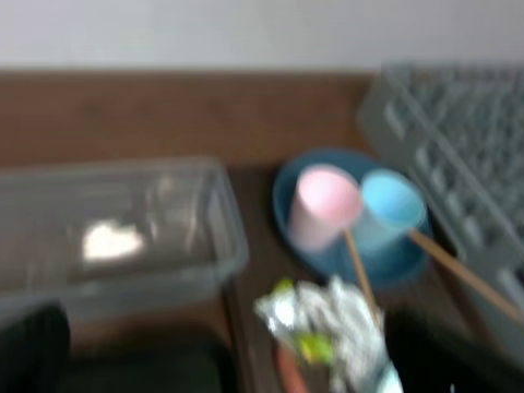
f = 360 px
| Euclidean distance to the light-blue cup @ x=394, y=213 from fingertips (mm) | 396 |
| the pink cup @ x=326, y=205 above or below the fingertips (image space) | above |
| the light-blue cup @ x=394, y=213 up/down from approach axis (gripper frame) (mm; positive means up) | -136 |
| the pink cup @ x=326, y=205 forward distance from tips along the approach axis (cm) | 30.9 |
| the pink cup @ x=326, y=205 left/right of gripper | right |
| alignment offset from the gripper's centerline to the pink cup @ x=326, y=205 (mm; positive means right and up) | [121, -126] |
